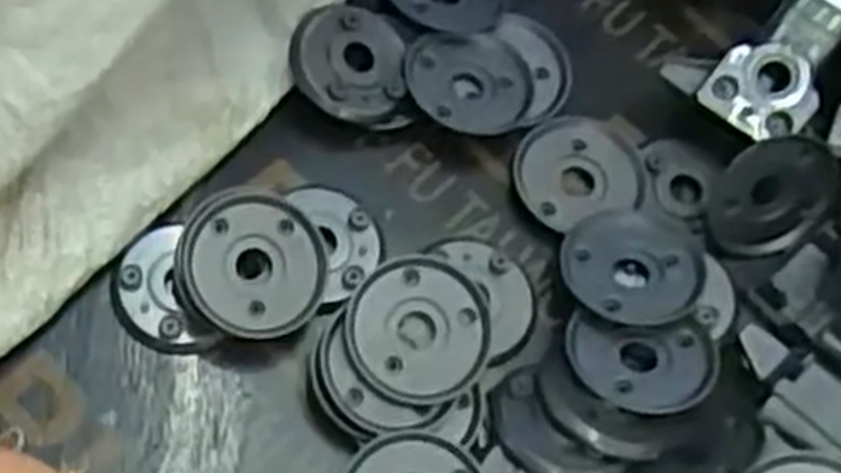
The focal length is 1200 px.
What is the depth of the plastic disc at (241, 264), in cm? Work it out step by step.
Endpoints: (248, 187), (248, 340)
Real size: about 4.6 cm
Size in the image = 340 - 187 = 153 px
Depth = focal length * real size / size in the image = 1200 * 4.6 / 153 = 36.1 cm
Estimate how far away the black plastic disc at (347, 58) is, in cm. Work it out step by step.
Endpoints: (347, 5), (347, 122)
Real size: about 3.8 cm
Size in the image = 122 - 5 = 117 px
Depth = focal length * real size / size in the image = 1200 * 3.8 / 117 = 39.0 cm
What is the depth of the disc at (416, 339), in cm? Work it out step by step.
Endpoints: (416, 255), (416, 405)
Real size: about 4.4 cm
Size in the image = 405 - 255 = 150 px
Depth = focal length * real size / size in the image = 1200 * 4.4 / 150 = 35.2 cm
